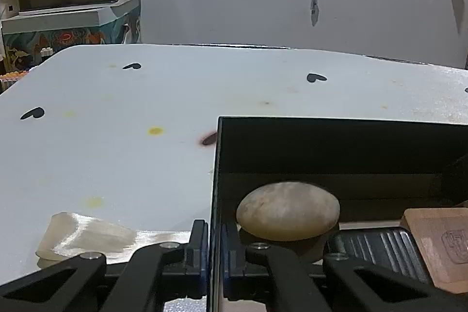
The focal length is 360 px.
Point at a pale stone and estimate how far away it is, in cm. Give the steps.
Position in the image: (280, 212)
Edges: (236, 211), (339, 211)
Size in the image = 339 - 236 = 103 px
Actual size ≈ 6.5 cm
Depth = focal length · actual size / size in the image = 360 · 6.5 / 103 = 22.7 cm
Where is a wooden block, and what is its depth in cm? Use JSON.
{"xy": [460, 258], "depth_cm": 18.1}
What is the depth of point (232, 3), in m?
1.049
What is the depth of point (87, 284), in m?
0.079
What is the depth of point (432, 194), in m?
0.246
